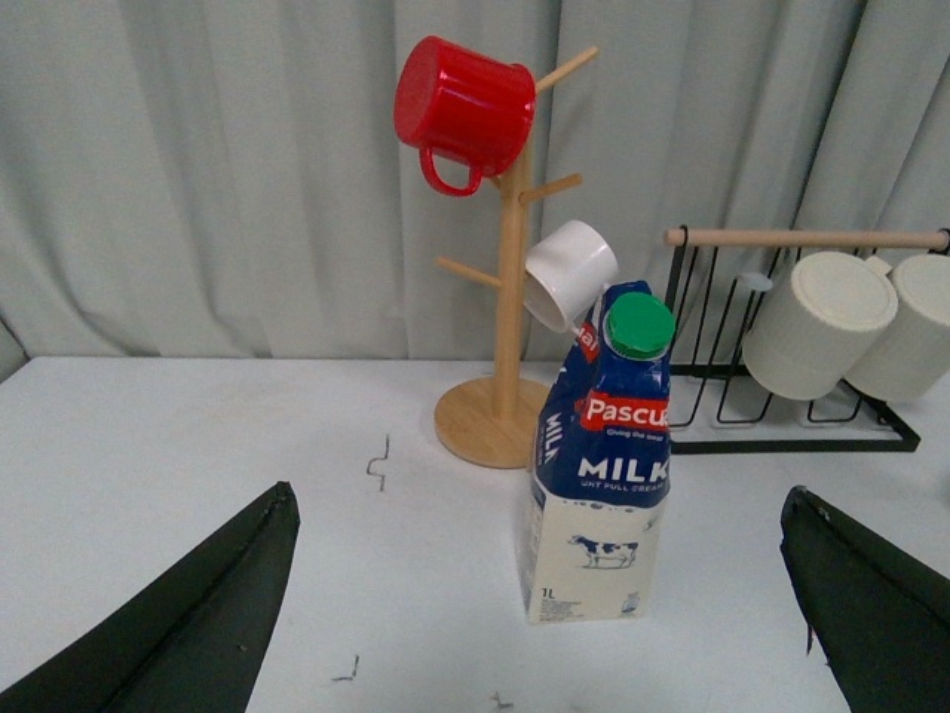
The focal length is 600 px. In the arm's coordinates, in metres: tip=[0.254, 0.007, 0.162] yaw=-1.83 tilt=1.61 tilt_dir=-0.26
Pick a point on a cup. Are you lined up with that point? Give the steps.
Cup: at (463, 110)
Where the gripper would land if lowered straight down: below the image
Offset right in the image ≈ -0.016 m
Offset up in the image ≈ 0.304 m
Image right, in the arm's axes = (cos(yaw), sin(yaw)) = (cos(-1.83), sin(-1.83)) = (-0.256, -0.967)
Image up, in the arm's axes = (-sin(yaw), cos(yaw)) = (0.967, -0.256)
Move = offset right × image right + offset up × image up = -0.016 × (-0.256, -0.967) + 0.304 × (0.967, -0.256) = (0.298, -0.062) m
Goal = tip + move = (0.254, 0.007) + (0.298, -0.062) = (0.552, -0.055) m
Length of the move = √(0.298² + (-0.062)²) = 0.304 m
Lined up (within 0.02 m)? 0.304 ≥ 0.02, so no
